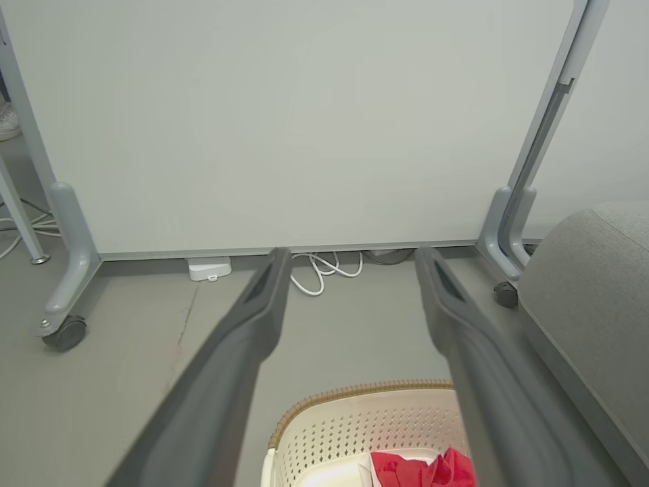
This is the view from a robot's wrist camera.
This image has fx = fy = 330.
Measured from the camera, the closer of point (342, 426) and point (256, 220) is point (342, 426).
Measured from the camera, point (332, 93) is 60.4 cm away.
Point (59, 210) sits 66.4 cm from the camera.
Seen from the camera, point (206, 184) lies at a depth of 68.4 cm.
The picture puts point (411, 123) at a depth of 65.1 cm.
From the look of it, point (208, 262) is 80.6 cm from the camera.
